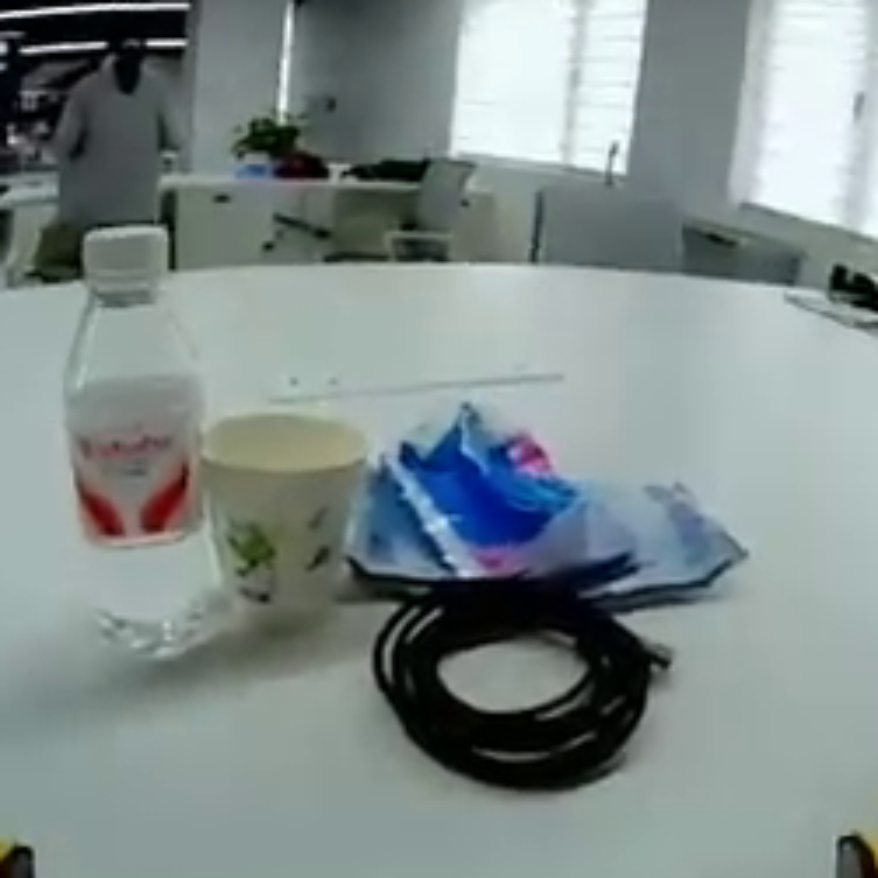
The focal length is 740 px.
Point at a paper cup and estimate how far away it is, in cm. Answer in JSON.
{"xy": [281, 473], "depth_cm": 29.0}
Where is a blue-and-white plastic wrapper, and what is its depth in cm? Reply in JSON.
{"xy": [466, 501], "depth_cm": 40.7}
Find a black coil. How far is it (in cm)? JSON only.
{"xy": [554, 746], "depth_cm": 27.6}
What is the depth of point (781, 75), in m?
2.341
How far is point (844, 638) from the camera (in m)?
0.360
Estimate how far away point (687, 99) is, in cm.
280.8
